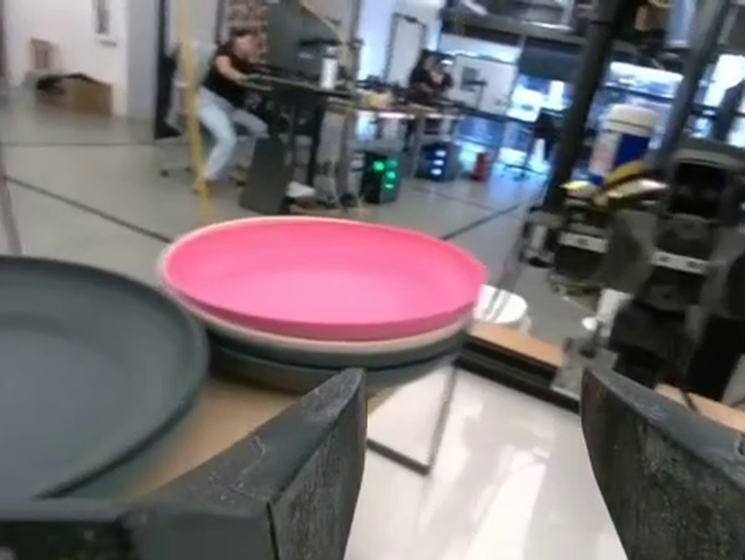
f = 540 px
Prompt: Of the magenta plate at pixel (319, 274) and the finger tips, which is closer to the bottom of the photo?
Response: the finger tips

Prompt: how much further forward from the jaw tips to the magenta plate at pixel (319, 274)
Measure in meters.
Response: 0.277 m

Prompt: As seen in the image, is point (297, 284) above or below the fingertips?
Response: above

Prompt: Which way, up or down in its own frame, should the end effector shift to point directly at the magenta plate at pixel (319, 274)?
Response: down

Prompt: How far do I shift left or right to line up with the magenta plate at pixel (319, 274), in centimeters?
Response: 8.7 cm left

